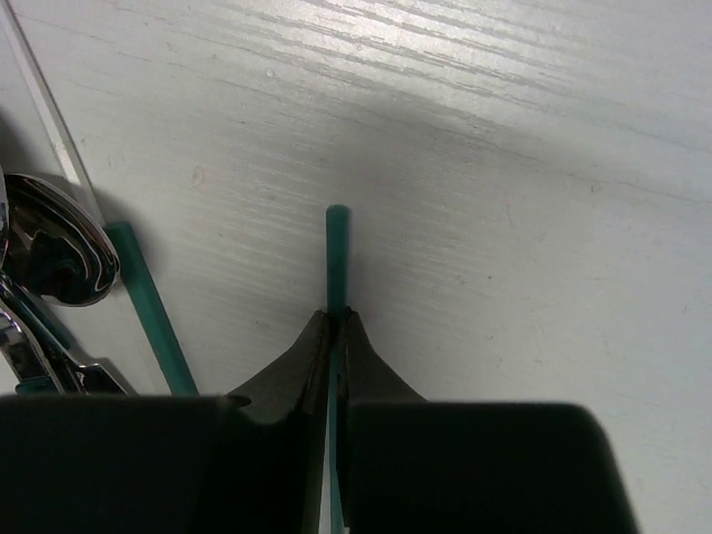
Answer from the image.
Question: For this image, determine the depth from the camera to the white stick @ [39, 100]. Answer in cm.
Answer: 13.0 cm.

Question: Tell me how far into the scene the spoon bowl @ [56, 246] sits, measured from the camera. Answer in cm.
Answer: 12.3 cm, roughly.

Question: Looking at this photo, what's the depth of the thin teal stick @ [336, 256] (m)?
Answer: 0.143 m from the camera.

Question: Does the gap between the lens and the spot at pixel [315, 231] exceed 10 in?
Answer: Nope.

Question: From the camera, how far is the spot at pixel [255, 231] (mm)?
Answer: Roughly 142 mm.

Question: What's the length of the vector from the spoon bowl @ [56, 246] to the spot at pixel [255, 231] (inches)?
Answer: Estimated: 2.2 in.

